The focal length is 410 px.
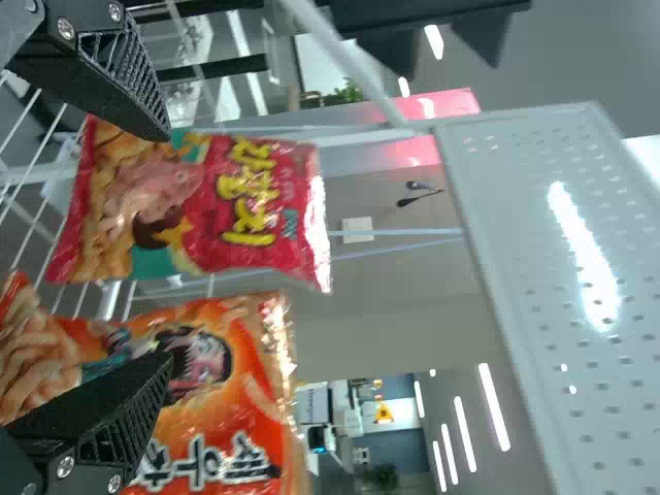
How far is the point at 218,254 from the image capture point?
0.338m

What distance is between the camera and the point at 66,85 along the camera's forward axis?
115mm

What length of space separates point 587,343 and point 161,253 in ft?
1.128

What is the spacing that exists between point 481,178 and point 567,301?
14.8 centimetres

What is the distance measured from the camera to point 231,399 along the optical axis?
27.1 centimetres

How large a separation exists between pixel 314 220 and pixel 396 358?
1583mm

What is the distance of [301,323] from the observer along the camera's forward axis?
150.9 cm

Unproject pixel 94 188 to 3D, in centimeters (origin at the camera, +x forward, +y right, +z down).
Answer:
(33.8, -20.1, -4.8)

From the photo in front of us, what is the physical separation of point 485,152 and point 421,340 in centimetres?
136.7

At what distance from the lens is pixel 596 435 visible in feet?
0.890

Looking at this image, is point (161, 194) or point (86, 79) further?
point (161, 194)

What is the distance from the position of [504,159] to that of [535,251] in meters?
0.118

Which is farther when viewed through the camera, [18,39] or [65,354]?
[65,354]

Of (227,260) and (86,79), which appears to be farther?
(227,260)

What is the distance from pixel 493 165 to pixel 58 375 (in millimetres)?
410

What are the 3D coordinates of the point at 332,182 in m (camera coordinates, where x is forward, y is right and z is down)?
(1.826, -0.009, -0.283)

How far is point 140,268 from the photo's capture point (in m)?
0.338

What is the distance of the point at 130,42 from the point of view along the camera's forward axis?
0.123 meters

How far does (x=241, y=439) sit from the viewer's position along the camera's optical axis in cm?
26.4

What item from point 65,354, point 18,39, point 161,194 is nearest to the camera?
point 18,39

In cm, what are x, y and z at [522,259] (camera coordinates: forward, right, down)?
(35.5, 16.4, 1.3)

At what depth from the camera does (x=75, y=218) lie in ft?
1.082

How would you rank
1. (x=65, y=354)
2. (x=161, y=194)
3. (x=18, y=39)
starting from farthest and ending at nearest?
(x=161, y=194), (x=65, y=354), (x=18, y=39)
